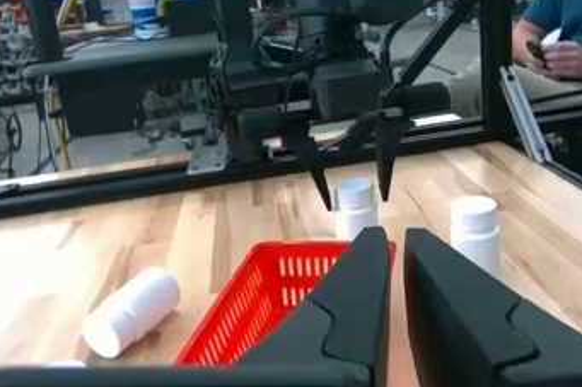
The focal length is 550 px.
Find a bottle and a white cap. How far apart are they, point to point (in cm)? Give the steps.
Bottle: pixel (354, 195), depth: about 51.5 cm
White cap: pixel (471, 208), depth: about 43.8 cm
Gap across the image: about 9.2 cm
Depth gap = 51.5 - 43.8 = 7.7 cm
Straight-line distance = sqrt(gap across the image^2 + depth gap^2) = sqrt(9.2^2 + 7.7^2) = 12.0 cm
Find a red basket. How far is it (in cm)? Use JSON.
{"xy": [282, 270], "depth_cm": 44.0}
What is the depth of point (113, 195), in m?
0.731
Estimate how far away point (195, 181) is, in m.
0.749
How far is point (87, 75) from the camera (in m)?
1.034
